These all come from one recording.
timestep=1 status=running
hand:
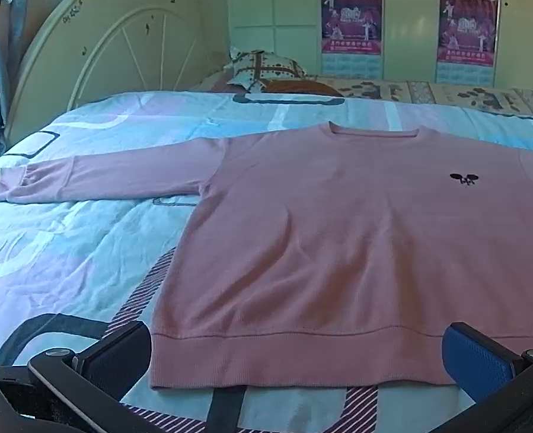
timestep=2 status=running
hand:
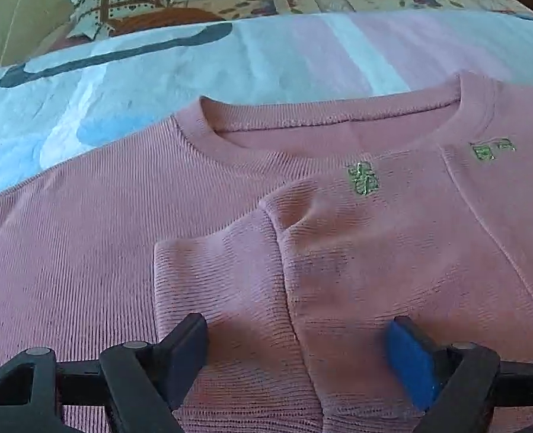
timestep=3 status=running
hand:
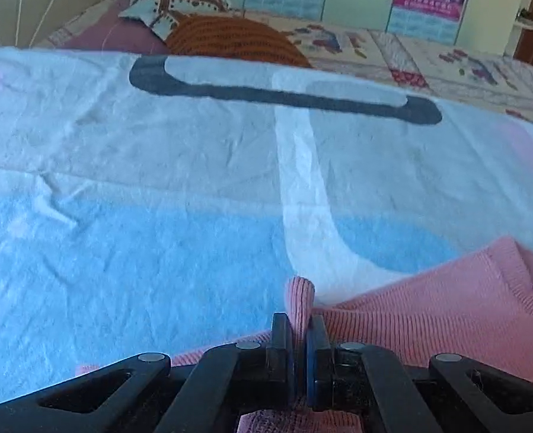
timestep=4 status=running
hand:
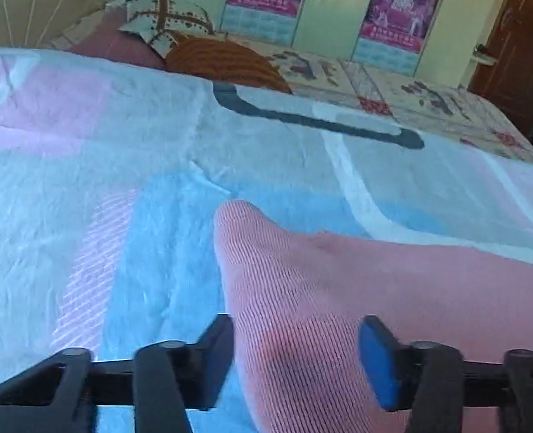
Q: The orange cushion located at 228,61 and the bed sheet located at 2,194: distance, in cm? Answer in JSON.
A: {"estimate_cm": 107.0}
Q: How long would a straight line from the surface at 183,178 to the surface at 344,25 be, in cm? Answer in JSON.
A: {"estimate_cm": 226.6}
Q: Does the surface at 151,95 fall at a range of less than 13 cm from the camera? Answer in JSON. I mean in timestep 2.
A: {"estimate": false}
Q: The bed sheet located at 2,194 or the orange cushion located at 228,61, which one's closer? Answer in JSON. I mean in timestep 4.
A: {"estimate": "bed sheet"}
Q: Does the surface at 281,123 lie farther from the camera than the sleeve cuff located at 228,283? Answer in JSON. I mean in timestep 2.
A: {"estimate": true}
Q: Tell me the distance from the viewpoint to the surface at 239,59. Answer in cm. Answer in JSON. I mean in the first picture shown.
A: {"estimate_cm": 217.1}
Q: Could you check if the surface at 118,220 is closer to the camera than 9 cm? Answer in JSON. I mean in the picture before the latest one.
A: {"estimate": false}
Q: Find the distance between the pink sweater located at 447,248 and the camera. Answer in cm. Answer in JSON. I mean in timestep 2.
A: {"estimate_cm": 17.7}
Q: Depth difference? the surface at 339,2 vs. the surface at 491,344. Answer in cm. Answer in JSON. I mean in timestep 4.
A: {"estimate_cm": 198.8}
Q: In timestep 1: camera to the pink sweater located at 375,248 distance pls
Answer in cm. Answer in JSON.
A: {"estimate_cm": 49.9}
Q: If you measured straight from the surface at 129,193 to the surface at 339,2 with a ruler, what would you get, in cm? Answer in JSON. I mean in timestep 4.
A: {"estimate_cm": 227.8}
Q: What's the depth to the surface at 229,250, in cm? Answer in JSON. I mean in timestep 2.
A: {"estimate_cm": 18.6}
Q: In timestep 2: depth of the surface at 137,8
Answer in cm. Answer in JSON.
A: {"estimate_cm": 134.9}
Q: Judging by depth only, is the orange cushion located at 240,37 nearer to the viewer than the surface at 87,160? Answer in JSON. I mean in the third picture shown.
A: {"estimate": false}
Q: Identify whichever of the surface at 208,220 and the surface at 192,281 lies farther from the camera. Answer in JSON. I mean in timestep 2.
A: {"estimate": "surface at 208,220"}
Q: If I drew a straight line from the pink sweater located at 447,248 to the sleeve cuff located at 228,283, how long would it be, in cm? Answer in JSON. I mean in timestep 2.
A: {"estimate_cm": 9.2}
